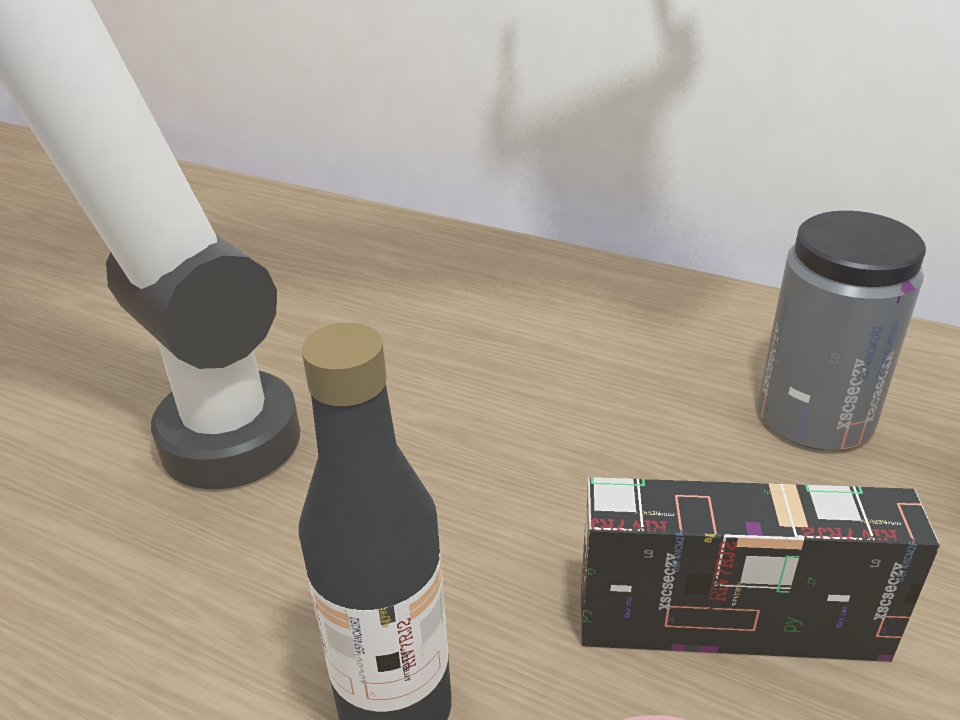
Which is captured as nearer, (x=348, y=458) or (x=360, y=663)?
(x=348, y=458)

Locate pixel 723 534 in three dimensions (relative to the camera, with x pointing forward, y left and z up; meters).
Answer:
(0.426, -0.118, -0.085)

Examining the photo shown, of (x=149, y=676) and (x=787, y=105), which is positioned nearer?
(x=149, y=676)

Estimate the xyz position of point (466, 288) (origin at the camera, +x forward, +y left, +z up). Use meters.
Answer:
(0.794, 0.012, 0.065)

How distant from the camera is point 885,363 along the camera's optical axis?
22.19 inches

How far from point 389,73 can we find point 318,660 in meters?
0.646

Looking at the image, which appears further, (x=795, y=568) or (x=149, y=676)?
(x=149, y=676)

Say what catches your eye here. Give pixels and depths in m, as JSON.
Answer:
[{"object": "bottle", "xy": [370, 541], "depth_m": 0.353}]

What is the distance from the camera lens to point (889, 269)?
1.708 ft

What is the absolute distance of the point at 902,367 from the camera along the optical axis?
0.683m

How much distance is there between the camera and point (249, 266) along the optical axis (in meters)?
0.527

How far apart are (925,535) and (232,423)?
416mm

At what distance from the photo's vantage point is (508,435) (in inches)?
24.84

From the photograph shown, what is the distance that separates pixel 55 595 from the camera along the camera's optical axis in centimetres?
52.6

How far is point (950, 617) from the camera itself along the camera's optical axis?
1.627 ft

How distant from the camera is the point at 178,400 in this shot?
0.580 meters

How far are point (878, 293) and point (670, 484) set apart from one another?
191 mm

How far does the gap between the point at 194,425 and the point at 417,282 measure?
28.1 centimetres
